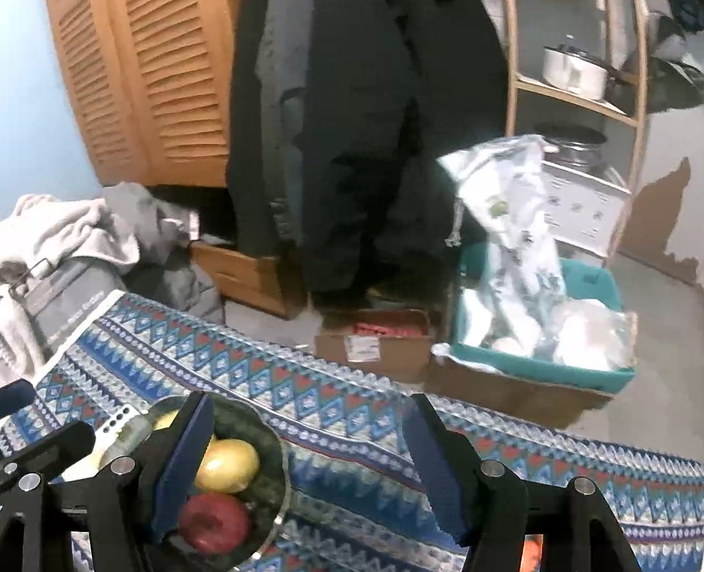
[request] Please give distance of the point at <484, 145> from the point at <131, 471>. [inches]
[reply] 20.9 in
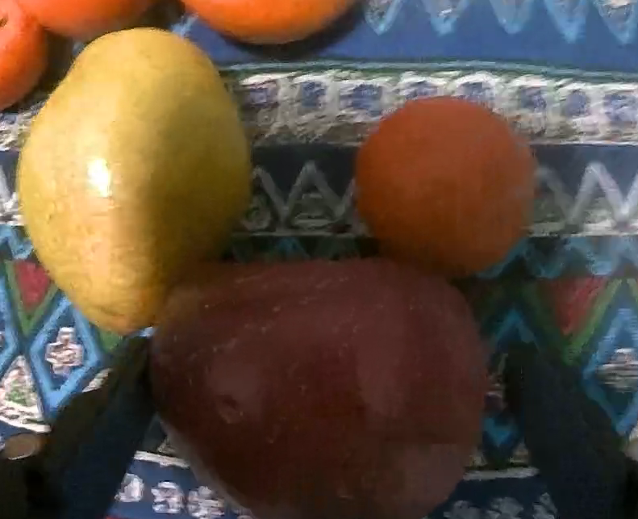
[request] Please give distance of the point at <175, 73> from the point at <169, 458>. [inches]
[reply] 4.4 in
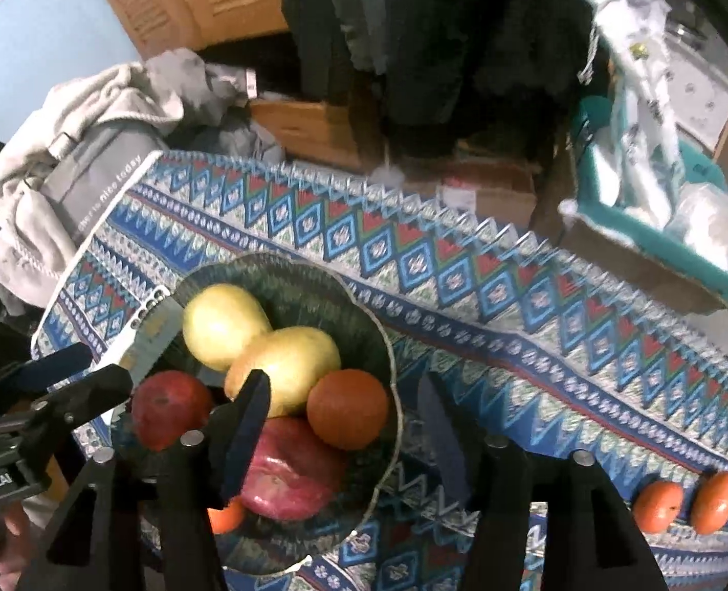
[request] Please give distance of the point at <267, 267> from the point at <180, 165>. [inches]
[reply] 9.9 in
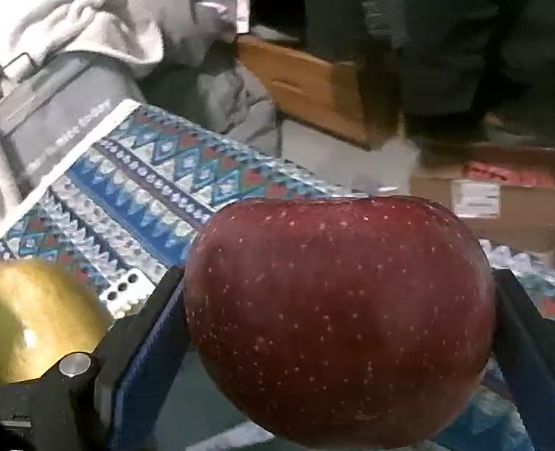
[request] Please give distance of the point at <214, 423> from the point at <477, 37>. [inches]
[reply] 19.4 in
